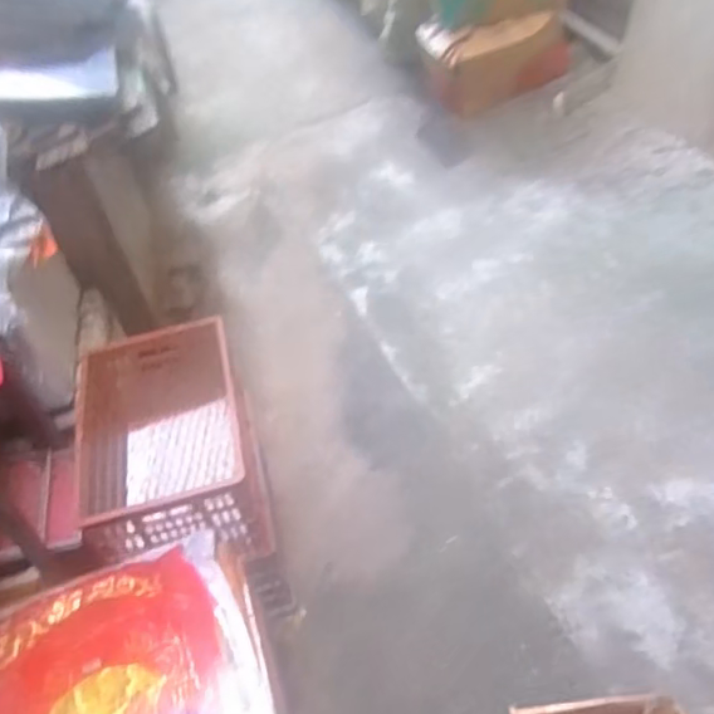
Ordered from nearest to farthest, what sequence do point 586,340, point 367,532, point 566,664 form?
point 566,664 → point 367,532 → point 586,340

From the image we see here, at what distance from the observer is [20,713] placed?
110.1 cm

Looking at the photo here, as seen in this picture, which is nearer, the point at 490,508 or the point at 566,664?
the point at 566,664

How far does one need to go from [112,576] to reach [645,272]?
1849 millimetres

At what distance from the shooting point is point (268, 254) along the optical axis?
259.2cm

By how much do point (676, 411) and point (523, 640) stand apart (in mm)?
773

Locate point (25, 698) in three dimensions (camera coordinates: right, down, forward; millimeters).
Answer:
(-513, 529, 1116)

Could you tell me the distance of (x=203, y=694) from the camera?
1.091 m

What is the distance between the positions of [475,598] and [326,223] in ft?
5.198

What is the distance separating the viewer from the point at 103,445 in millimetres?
1497

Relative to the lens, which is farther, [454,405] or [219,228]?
[219,228]

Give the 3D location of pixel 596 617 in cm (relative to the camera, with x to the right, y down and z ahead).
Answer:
(50.5, 55.0, 150.3)

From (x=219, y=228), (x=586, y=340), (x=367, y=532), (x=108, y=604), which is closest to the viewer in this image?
(x=108, y=604)

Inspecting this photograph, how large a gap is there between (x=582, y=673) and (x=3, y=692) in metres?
1.074

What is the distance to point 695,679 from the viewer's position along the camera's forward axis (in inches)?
54.99

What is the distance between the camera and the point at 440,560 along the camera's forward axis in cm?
161.4

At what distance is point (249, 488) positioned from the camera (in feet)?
4.615

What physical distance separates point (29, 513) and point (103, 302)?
71.3cm

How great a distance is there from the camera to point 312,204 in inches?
111.00

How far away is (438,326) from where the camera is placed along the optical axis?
2.214 m

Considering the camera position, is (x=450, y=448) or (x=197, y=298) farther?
(x=197, y=298)

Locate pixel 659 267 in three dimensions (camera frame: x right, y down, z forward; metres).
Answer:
(0.982, -0.292, 2.334)

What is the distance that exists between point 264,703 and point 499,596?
657mm
